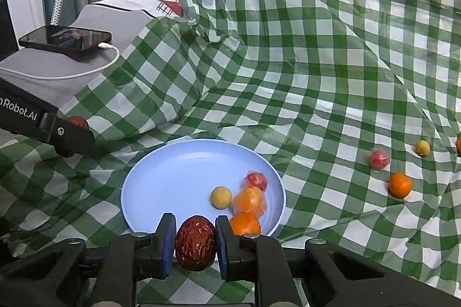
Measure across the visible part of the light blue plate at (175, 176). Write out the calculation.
Actual size ≈ 20.4 cm
Edges: (122, 184), (283, 186)
Size in the image = √((283 - 122)² + (186 - 184)²) = 161 px
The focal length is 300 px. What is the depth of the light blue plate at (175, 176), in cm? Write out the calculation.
Distance = focal length × actual size / size in the image = 300 × 20.4 / 161 = 38.0 cm
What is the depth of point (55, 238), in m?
0.325
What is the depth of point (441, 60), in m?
0.477
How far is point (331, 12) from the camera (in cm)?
51.6
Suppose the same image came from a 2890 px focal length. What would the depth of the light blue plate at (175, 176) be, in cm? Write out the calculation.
Distance = focal length × actual size / size in the image = 2890 × 20.4 / 161 = 366.2 cm
